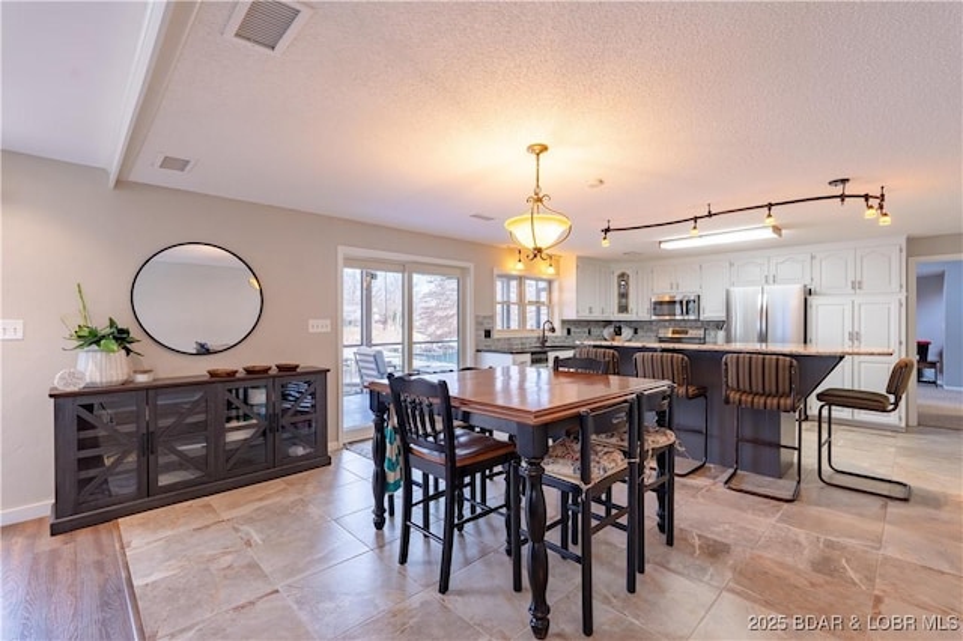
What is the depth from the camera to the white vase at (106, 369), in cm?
284.4
